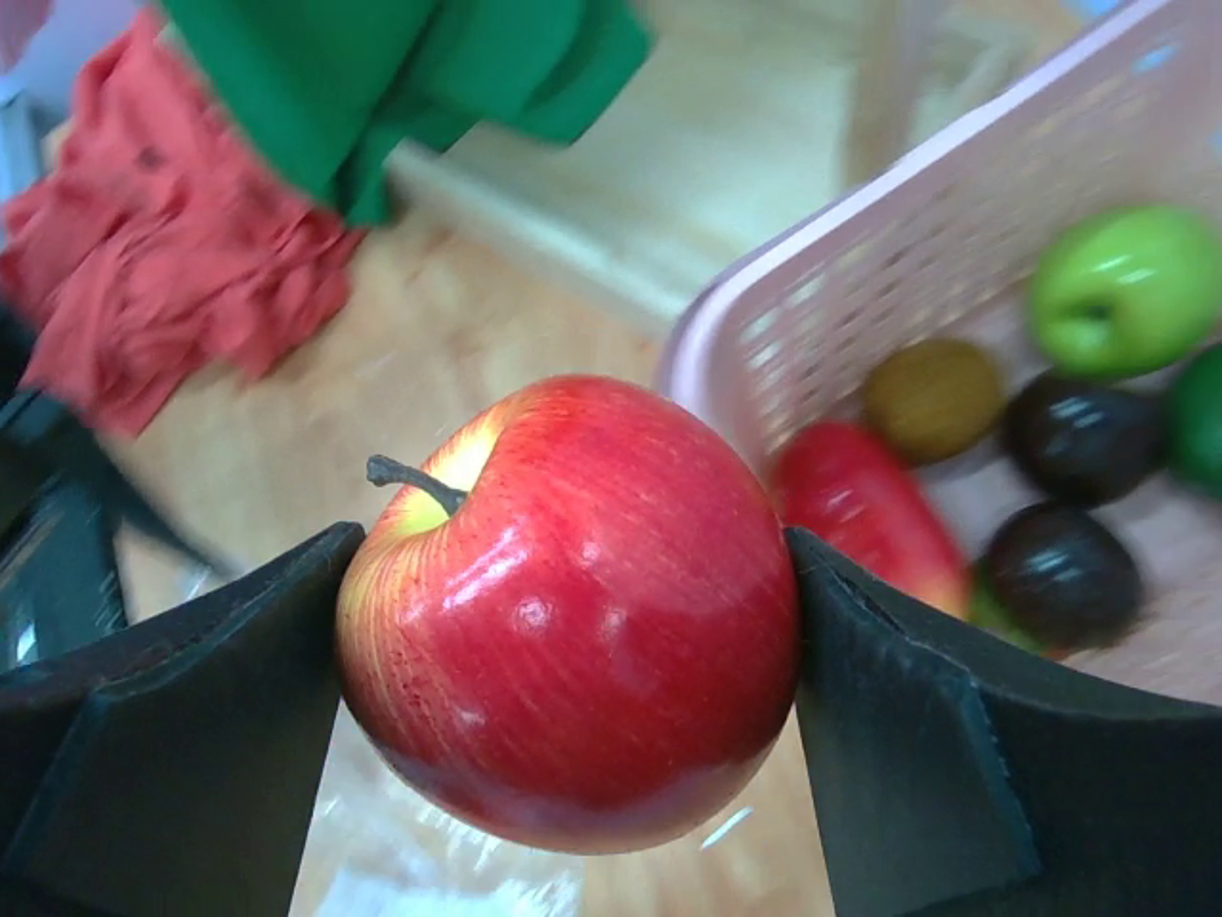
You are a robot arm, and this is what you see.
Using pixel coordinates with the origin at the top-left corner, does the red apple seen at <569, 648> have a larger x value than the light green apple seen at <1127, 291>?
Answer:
No
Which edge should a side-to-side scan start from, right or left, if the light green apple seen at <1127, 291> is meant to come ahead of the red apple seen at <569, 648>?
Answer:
Right
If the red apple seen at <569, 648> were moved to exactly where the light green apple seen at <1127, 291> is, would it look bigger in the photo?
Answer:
No
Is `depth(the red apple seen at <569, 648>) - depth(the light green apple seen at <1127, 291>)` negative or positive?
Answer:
Negative
